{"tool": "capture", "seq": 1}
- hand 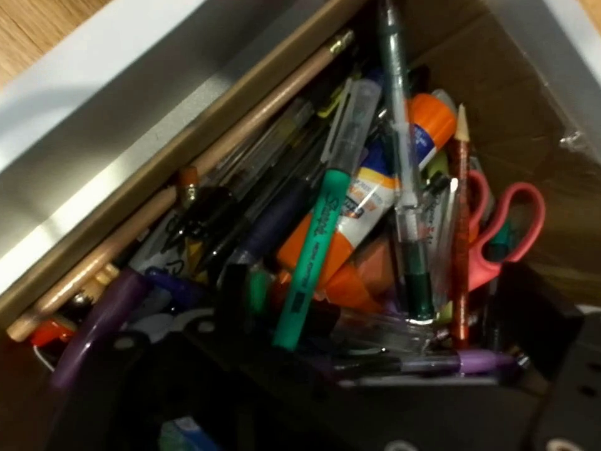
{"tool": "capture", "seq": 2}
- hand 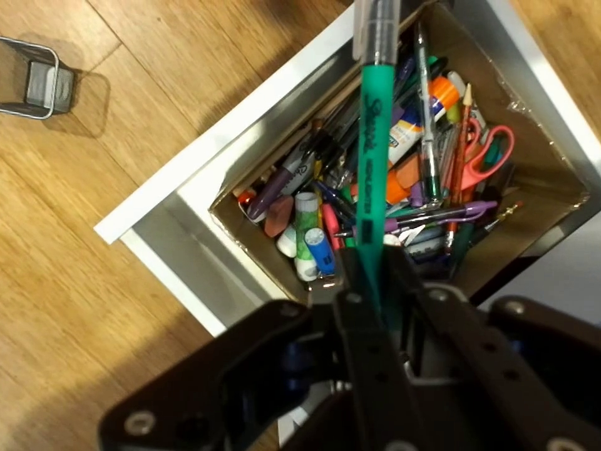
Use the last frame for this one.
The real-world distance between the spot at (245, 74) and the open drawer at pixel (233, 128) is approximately 46.1 cm.
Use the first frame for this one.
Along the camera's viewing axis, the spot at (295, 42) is 16.9 cm out.
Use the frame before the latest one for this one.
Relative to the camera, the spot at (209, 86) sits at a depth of 25.4 cm.
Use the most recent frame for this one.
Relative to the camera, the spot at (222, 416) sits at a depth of 8.7 cm.
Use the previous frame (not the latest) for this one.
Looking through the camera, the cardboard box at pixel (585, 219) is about 21.8 cm away.
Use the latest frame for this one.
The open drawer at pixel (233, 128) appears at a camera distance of 32.3 cm.
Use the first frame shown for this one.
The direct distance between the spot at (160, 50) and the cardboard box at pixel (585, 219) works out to 19.8 cm.
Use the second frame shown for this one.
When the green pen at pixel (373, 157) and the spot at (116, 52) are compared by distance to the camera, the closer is the green pen at pixel (373, 157).
